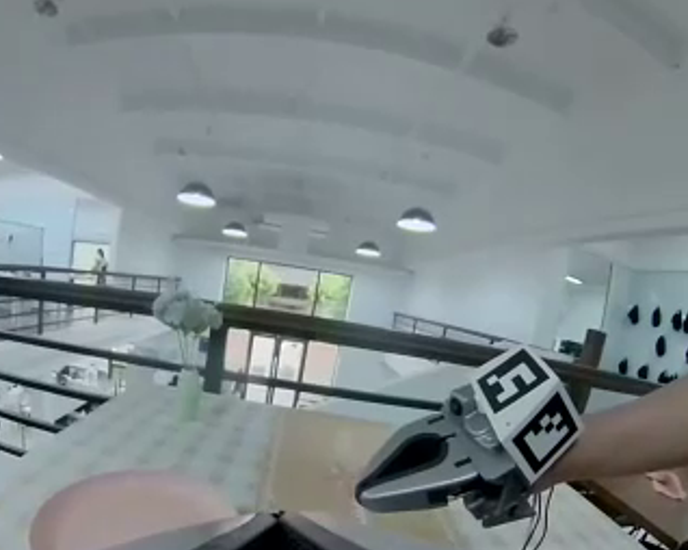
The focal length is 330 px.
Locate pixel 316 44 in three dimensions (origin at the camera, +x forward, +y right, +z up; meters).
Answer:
(3.097, -0.186, 2.324)

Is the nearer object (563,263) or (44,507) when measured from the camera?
(44,507)

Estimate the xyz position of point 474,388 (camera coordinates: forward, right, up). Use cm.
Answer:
(27.6, 11.9, -9.6)

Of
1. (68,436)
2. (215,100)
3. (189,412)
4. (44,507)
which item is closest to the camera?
(44,507)

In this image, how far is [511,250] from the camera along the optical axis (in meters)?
4.203

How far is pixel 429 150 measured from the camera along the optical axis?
4.367 meters

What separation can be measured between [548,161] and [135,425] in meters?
4.440

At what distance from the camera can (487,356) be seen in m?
1.138

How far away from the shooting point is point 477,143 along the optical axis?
4086mm

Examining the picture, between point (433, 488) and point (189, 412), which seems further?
point (189, 412)

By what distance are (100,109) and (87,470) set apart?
482.1 cm

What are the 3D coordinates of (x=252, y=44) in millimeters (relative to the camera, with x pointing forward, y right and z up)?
(3088, -832, 2420)

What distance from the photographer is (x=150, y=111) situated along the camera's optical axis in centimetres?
390.4

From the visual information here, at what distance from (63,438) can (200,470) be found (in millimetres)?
287

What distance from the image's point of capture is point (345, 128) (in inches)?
166.37

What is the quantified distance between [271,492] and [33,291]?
110.4 cm

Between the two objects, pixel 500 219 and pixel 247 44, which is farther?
pixel 500 219

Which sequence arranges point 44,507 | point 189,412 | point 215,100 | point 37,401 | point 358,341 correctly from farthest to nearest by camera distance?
point 215,100, point 37,401, point 358,341, point 189,412, point 44,507

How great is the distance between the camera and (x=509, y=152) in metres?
4.100

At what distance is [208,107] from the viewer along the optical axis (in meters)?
3.908

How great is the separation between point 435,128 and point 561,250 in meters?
2.005

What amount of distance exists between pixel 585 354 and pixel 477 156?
9.118 ft

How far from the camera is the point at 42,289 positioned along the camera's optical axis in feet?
2.817
